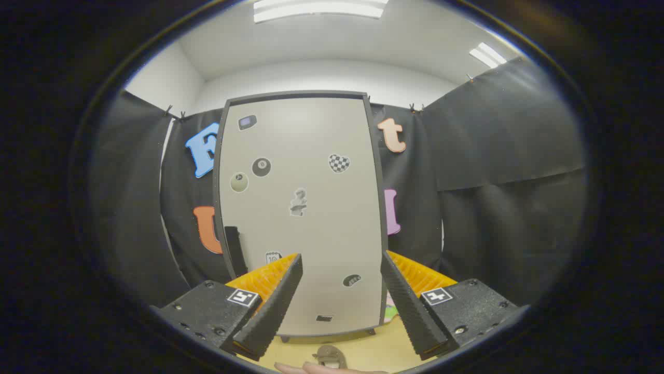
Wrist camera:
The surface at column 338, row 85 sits 1.260 meters from the camera.
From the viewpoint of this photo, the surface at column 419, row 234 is 0.925 meters away.
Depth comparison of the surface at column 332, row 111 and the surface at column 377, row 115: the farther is the surface at column 377, row 115.
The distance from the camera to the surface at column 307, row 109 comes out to 0.369 meters.
